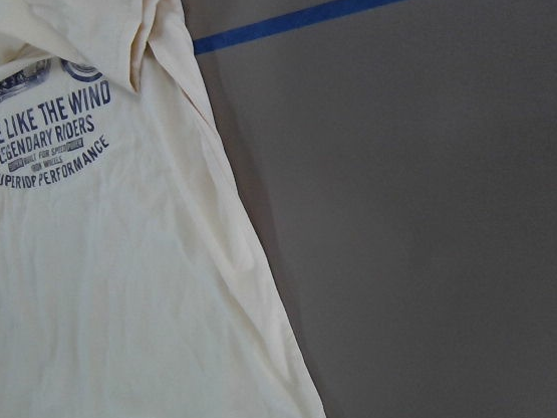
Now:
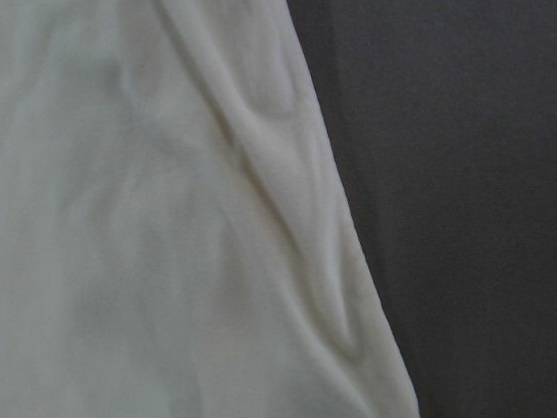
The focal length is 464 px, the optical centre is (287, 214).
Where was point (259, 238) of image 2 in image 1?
[243, 329]
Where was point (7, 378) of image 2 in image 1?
[142, 386]
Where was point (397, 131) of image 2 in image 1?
[306, 275]
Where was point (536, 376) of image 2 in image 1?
[381, 399]
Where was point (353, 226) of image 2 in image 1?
[289, 322]
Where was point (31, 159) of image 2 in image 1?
[142, 283]
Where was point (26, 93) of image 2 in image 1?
[136, 252]
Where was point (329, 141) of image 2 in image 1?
[275, 278]
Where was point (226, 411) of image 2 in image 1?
[238, 408]
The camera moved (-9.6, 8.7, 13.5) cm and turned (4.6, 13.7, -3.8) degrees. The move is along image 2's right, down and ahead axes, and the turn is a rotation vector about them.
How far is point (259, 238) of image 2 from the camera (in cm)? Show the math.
Match in image 1: (243, 329)
Lens distortion: small
Corrected for the turn = (243, 329) rotated by (-4.6, -13.7, 3.8) degrees = (114, 370)
Shift in x = 114 - 259 = -145 px
Pixels from centre = 114 - 287 = -173 px
Depth = (focal length * move right - pixels from centre * move ahead) / shift = (464 * (-9.6) - (-173) * 13.5) / (-145) = (-4454.4 - (-2335.5)) / (-145) = -2118.9 / (-145) = 14.6 cm
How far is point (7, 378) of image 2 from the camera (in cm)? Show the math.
Match in image 1: (142, 386)
Lens distortion: small
Corrected for the turn = (142, 386) rotated by (-4.6, -13.7, 3.8) degrees = (-16, 438)
Shift in y = 438 - 378 = 60 px
Pixels from centre = 438 - 214 = 224 px
Depth = (focal length * move down - pixels from centre * move ahead) / shift = (464 * 8.7 - 224 * 13.5) / 60 = (4036.8 - 3024) / 60 = 1012.8 / 60 = 16.9 cm
